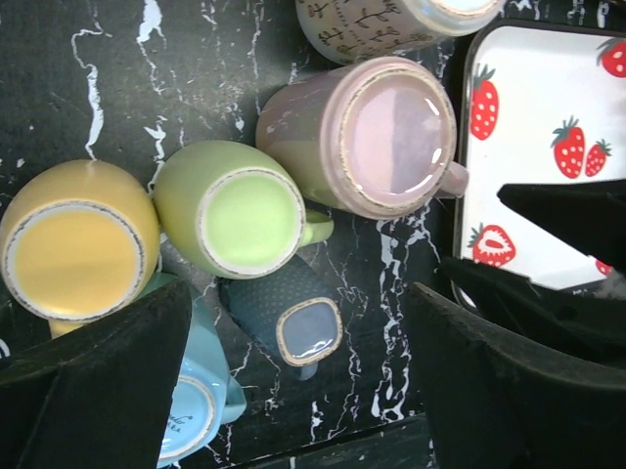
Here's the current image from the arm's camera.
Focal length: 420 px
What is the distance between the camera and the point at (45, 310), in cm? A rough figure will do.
18 centimeters.

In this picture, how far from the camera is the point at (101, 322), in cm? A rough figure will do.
10 centimeters.

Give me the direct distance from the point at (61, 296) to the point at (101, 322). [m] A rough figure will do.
0.10 meters.

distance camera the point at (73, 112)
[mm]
255 millimeters.

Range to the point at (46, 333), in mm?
274 millimeters.

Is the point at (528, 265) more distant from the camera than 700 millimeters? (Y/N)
N.

